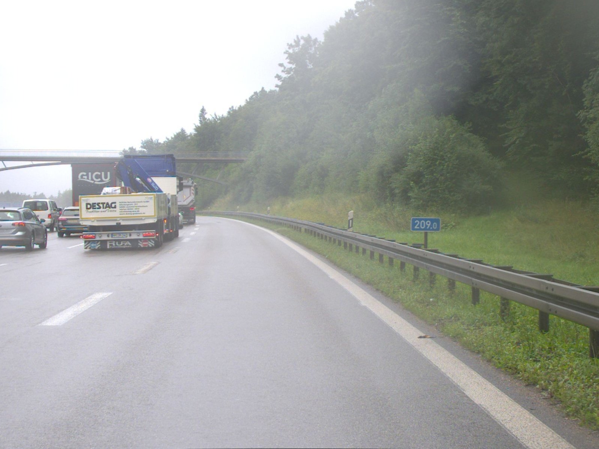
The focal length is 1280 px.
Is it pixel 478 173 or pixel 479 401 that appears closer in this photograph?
pixel 479 401

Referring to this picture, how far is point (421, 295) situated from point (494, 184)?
3807 cm

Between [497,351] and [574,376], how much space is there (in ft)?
6.63

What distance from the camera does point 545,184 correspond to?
6418 centimetres

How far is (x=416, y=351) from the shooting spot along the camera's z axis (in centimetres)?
1312

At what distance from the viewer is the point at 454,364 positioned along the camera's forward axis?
1206cm

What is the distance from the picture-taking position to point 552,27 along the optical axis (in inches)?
2163

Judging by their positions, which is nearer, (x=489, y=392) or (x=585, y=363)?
(x=489, y=392)

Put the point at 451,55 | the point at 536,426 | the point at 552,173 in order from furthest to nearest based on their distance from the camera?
the point at 451,55, the point at 552,173, the point at 536,426

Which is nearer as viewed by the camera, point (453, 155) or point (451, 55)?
point (453, 155)

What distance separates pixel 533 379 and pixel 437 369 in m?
1.33

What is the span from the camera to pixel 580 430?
8.61 m

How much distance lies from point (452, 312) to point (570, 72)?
40748 millimetres

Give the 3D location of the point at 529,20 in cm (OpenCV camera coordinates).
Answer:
(1087, -961, 6086)

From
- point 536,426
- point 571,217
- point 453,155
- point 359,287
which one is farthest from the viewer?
point 453,155

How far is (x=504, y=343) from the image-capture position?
1241 cm

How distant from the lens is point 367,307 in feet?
61.9

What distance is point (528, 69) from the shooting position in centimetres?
6086

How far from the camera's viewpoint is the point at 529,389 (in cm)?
1068

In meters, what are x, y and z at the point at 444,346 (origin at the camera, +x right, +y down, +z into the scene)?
(1.53, 1.27, 13.53)

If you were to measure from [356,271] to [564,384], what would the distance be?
1788 cm

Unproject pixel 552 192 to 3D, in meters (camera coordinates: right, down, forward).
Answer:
(12.03, -1.51, 61.13)

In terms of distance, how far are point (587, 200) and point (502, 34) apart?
15.7 meters
